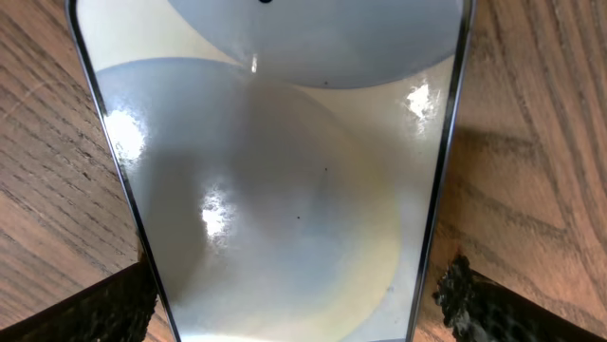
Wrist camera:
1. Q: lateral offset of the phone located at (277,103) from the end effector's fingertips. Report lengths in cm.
About 0.5 centimetres left, I think.
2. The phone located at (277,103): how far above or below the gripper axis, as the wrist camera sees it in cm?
A correction of 5.6 centimetres up.
